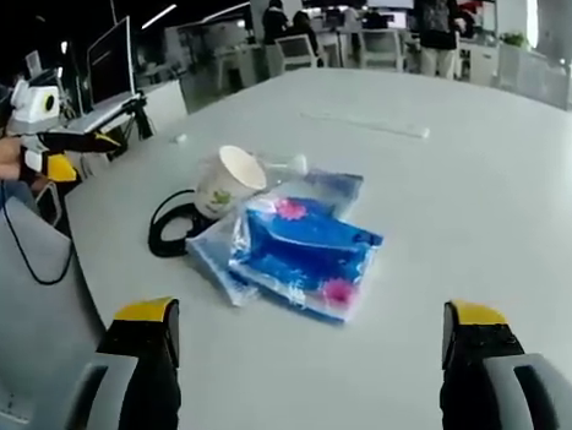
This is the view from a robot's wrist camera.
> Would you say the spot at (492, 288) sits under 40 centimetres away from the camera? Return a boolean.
True
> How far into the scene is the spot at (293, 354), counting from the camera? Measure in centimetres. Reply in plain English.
In camera coordinates, the spot at (293, 354) has a depth of 19.8 centimetres.
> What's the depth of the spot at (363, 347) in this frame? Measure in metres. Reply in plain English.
The spot at (363, 347) lies at roughly 0.191 metres from the camera.
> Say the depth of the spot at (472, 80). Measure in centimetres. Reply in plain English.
Looking through the camera, the spot at (472, 80) is about 196.2 centimetres away.
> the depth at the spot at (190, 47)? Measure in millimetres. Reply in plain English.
From the viewpoint of this photo, the spot at (190, 47) is 4122 millimetres away.
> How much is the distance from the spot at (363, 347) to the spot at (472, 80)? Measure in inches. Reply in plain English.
The Euclidean distance from the spot at (363, 347) to the spot at (472, 80) measures 119.2 inches.
